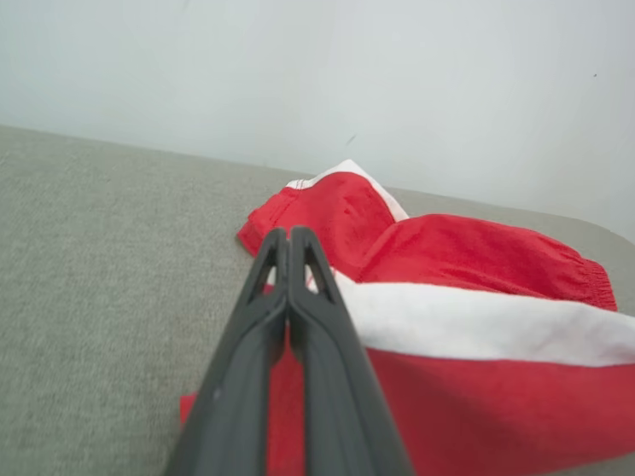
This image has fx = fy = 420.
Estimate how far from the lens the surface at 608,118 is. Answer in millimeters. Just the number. 736
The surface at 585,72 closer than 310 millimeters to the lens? No
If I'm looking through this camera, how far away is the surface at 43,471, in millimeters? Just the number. 138
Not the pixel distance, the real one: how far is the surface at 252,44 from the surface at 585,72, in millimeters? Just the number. 538
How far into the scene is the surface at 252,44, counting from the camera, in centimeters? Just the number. 50.8
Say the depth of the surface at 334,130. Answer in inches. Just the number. 23.7
